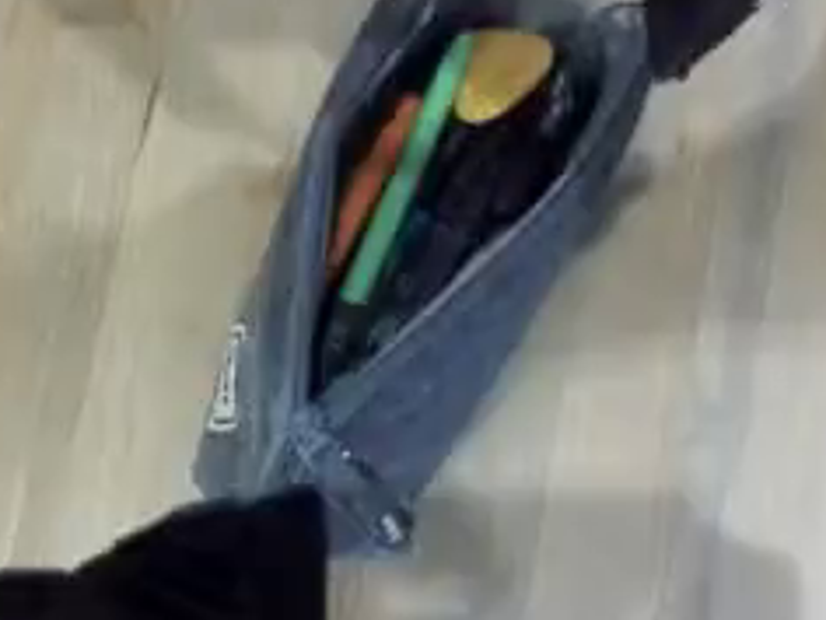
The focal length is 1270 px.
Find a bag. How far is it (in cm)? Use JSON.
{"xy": [358, 436], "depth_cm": 40.4}
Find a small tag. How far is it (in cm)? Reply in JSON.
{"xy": [225, 380], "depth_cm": 45.3}
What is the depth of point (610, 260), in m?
0.49
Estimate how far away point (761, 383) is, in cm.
47.6
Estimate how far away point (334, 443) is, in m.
0.40
